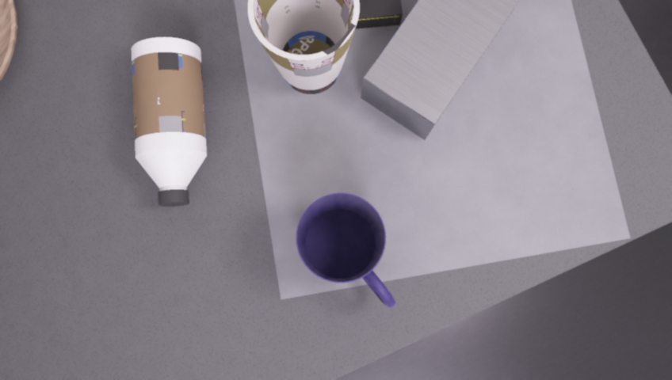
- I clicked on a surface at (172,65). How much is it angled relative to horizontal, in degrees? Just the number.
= 23
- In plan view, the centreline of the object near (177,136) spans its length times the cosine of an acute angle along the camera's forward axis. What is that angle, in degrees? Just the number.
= 4
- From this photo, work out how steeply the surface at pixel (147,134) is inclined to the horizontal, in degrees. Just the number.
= 23
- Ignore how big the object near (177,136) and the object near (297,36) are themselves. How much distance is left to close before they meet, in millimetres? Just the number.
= 76
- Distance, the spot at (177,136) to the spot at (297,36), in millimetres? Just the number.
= 172
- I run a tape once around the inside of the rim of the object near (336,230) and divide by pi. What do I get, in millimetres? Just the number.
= 77
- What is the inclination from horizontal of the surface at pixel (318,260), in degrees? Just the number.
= 0
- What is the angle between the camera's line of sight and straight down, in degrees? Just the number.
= 9
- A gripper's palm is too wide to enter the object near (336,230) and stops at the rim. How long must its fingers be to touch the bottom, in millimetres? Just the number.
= 96
